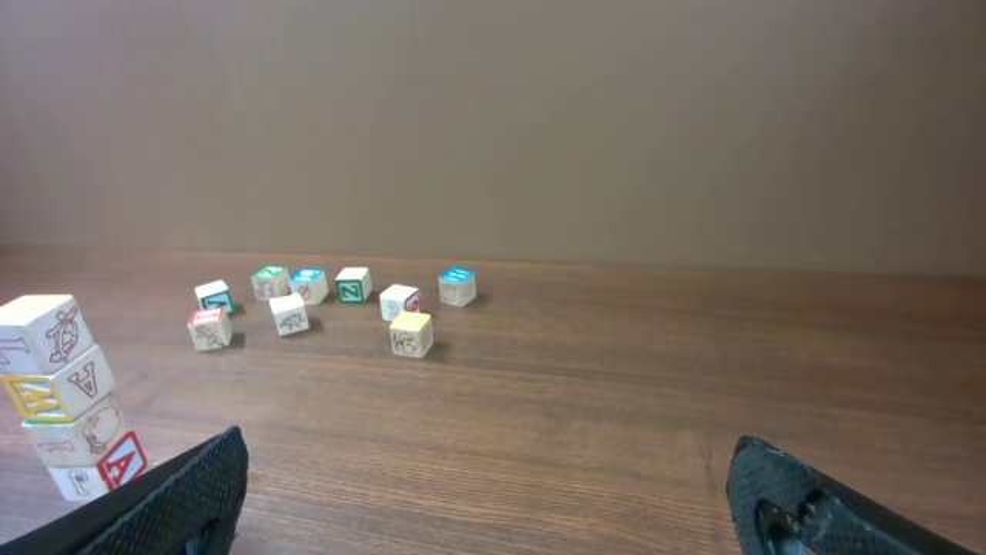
how much to nudge the hand left or right for the wooden cube at (46, 338)
left 222 millimetres
From the tips of the fingers, how far forward along the approach axis is the wooden cube at (46, 338)?
139 millimetres
